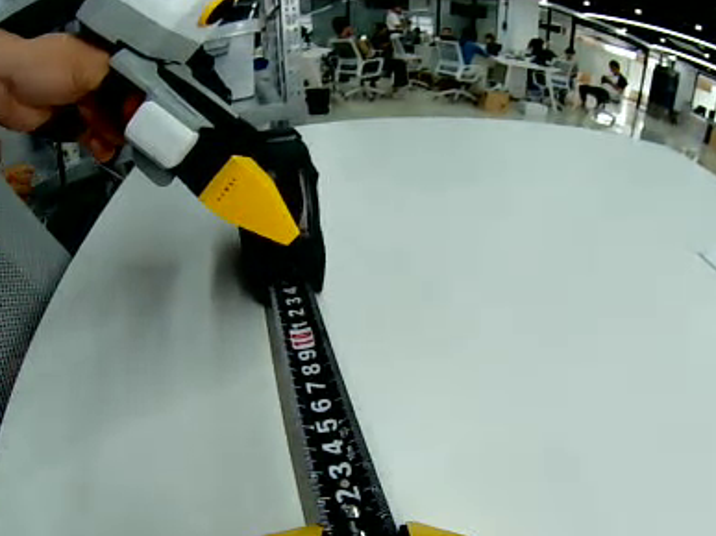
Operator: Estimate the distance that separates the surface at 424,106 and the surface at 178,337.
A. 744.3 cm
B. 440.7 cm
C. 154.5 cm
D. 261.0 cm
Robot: B
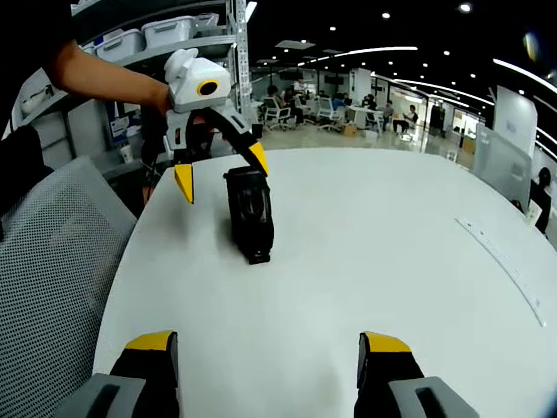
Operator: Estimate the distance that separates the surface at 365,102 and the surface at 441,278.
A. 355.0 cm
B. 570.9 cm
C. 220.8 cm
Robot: B
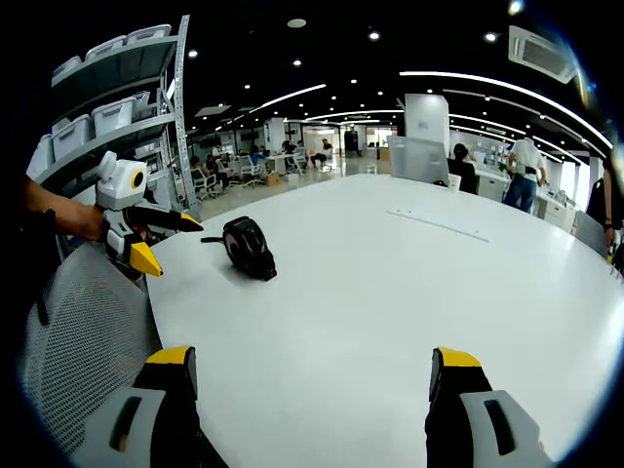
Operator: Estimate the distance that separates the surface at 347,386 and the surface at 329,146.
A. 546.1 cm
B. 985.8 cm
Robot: A
